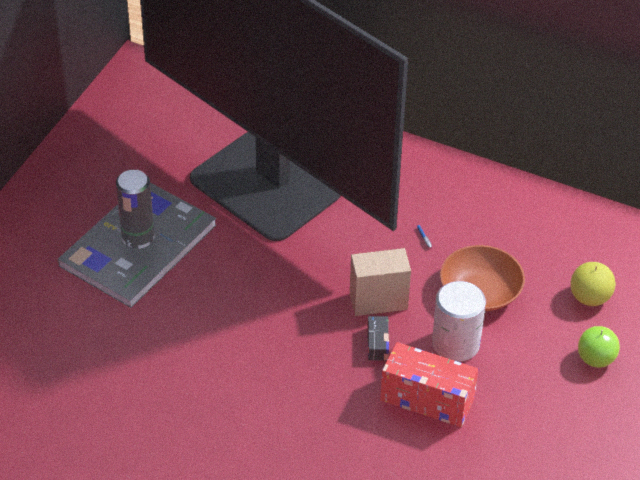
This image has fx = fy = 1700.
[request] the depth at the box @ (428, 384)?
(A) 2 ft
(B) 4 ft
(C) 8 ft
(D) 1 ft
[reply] (C)
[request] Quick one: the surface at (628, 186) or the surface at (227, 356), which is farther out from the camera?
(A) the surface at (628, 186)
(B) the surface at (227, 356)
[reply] (A)
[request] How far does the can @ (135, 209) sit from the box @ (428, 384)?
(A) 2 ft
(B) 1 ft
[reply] (A)
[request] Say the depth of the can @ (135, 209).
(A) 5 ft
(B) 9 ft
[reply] (B)
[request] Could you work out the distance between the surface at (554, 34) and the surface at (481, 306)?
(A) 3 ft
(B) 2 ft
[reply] (B)
